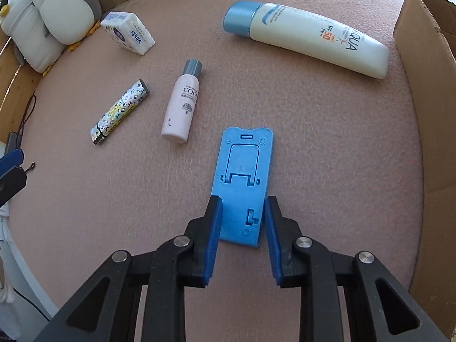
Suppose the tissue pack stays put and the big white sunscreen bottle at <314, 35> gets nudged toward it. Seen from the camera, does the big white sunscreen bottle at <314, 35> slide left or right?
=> left
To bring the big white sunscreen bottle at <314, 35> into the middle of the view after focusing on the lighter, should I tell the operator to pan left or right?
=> right
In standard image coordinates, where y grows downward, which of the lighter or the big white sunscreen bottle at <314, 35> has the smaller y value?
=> the big white sunscreen bottle
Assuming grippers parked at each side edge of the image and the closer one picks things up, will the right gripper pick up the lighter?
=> no
